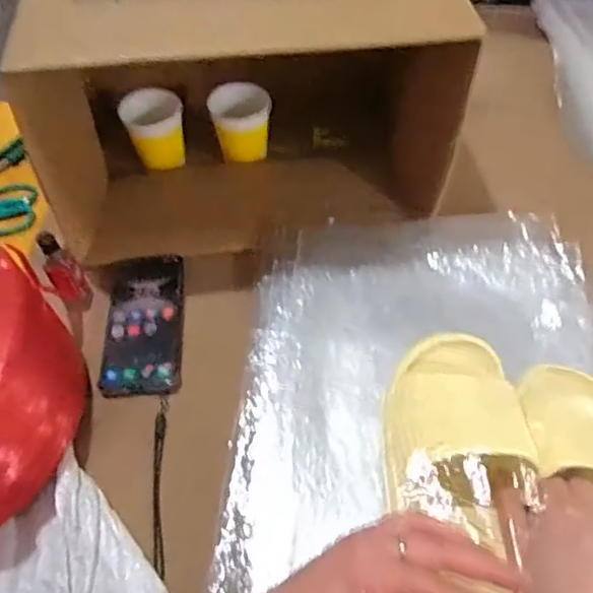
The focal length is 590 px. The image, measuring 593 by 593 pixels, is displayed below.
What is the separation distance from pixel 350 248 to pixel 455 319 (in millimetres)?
137

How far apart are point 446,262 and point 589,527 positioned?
1.063 ft

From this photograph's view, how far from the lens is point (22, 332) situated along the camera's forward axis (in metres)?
0.467

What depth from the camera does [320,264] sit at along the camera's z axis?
636mm

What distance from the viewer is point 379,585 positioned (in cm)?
31.1

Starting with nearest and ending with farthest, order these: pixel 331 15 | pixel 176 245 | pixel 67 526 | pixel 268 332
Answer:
1. pixel 67 526
2. pixel 331 15
3. pixel 268 332
4. pixel 176 245

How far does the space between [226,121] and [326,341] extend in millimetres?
304

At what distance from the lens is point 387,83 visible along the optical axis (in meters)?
0.684

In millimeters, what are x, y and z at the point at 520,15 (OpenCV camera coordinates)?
(386, -484, 1020)

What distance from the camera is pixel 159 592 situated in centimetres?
45.0

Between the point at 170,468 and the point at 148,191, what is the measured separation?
0.360m

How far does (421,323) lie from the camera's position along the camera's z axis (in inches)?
23.55

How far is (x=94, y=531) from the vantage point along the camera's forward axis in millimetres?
475

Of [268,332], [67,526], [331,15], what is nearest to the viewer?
[67,526]

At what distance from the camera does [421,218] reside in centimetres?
67.5

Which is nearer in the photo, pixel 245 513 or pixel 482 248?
pixel 245 513

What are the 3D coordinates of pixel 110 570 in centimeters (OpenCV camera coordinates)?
(-14.5, 21.3, 46.0)

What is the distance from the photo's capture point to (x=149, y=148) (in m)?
0.703

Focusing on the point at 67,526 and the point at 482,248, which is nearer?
the point at 67,526

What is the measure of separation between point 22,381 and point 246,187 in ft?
1.322

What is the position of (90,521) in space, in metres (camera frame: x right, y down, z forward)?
(-0.166, 0.182, 0.478)

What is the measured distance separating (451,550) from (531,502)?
3.10 inches

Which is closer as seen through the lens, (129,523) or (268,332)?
(129,523)
